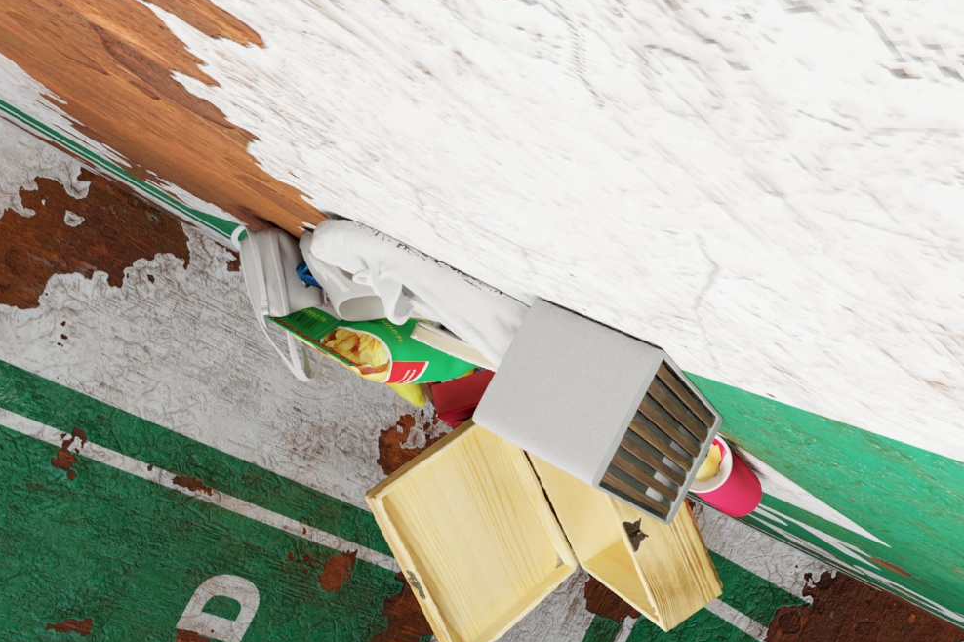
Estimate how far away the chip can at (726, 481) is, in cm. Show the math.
Opposite edges: (701, 464), (761, 498)
True span across the view ≈ 8.5 cm
Apparent span = sqrt((761 - 701)^2 + (498 - 464)^2) = 69 px
Focal length ≈ 900 px
Distance = focal length * true span / apparent span = 900 * 8.5 / 69 = 110.9 cm
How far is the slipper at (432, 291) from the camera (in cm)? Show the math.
Opposite edges: (311, 239), (513, 339)
True span across the view ≈ 21.7 cm
Apparent span = sqrt((513 - 311)^2 + (339 - 239)^2) = 225 px
Distance = focal length * true span / apparent span = 900 * 21.7 / 225 = 86.8 cm
